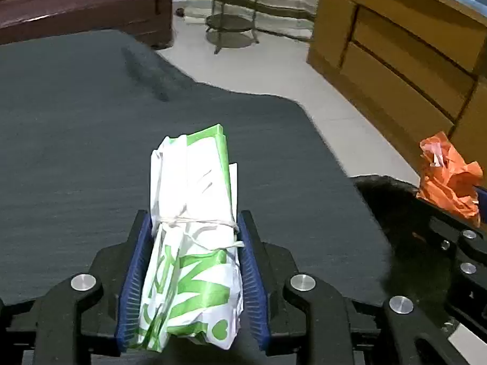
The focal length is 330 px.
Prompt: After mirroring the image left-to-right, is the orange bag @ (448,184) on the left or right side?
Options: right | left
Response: left

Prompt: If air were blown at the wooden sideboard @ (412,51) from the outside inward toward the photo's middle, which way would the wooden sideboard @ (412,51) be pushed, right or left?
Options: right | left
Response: left

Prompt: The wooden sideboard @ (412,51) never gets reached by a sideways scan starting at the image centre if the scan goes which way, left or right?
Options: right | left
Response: left

